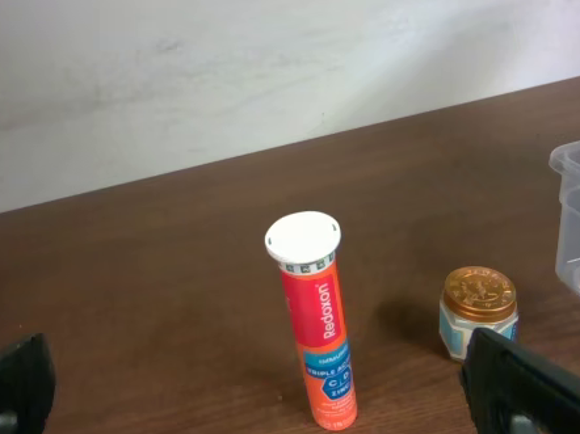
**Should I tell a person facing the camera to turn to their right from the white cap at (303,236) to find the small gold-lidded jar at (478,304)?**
No

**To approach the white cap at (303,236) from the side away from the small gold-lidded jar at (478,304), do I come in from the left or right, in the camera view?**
Left

